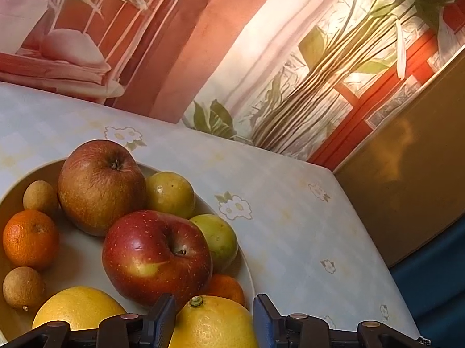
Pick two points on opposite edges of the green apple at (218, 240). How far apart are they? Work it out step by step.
Actual size ≈ 4.2 cm
Opposite edges: (206, 214), (229, 264)
Size in pixels = √((229 − 206)² + (264 − 214)²) = 55 px
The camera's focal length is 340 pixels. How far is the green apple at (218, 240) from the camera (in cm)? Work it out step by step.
Distance from the camera = focal length × actual size / size in pixels = 340 × 4.2 / 55 = 26.0 cm
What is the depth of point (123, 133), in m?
0.331
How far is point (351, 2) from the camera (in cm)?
38.7
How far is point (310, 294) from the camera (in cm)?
33.5
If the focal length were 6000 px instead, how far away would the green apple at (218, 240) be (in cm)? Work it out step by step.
Distance from the camera = focal length × actual size / size in pixels = 6000 × 4.2 / 55 = 458.2 cm
